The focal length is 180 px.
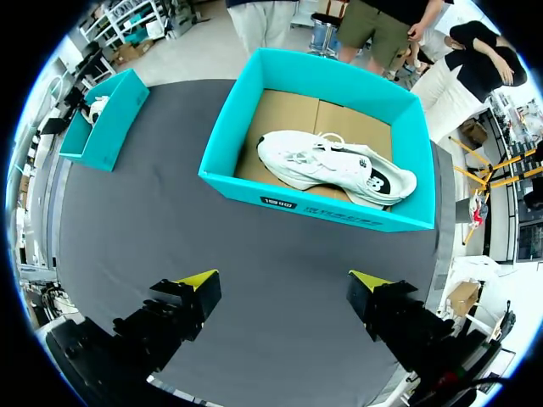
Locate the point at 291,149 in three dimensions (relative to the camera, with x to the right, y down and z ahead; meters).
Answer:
(0.011, -0.096, 0.278)

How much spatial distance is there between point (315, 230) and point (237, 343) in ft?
1.018

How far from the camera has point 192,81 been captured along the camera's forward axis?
386mm

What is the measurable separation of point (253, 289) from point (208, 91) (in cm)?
50.7

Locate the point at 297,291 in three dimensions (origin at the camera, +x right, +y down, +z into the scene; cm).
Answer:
(2.5, 16.5, 32.9)

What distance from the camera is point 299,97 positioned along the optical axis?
0.381 m

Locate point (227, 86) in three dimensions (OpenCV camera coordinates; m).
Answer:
(-0.156, -0.335, 0.385)

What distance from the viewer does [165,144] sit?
354mm

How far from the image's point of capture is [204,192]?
344 millimetres

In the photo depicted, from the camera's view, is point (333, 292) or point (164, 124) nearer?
point (333, 292)

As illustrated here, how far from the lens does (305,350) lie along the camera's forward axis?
0.310 metres

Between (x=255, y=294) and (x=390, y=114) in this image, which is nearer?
(x=255, y=294)

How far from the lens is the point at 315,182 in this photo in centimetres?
31.6

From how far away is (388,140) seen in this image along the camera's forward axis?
381mm

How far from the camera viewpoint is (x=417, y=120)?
0.269 meters

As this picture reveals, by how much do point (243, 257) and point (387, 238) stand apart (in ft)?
1.033

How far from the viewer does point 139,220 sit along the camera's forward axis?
1.072 ft

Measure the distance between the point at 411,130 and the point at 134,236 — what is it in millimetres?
699

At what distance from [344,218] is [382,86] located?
30.2 cm

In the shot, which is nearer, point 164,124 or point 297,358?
point 297,358

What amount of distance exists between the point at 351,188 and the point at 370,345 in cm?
39.9
